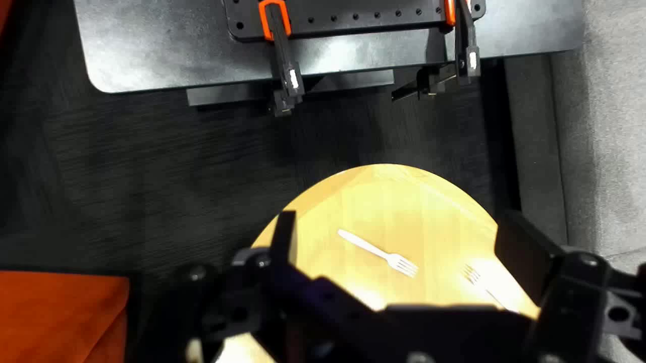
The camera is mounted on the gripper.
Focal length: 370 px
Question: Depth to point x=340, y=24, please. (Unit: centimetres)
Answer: 48.1 centimetres.

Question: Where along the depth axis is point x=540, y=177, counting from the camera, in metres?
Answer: 1.048 metres.

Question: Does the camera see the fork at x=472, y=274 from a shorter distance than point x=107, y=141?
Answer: Yep.

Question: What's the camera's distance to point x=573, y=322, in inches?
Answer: 3.2 inches.

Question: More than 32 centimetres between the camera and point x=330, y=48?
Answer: Yep.

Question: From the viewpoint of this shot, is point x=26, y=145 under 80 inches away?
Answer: Yep.

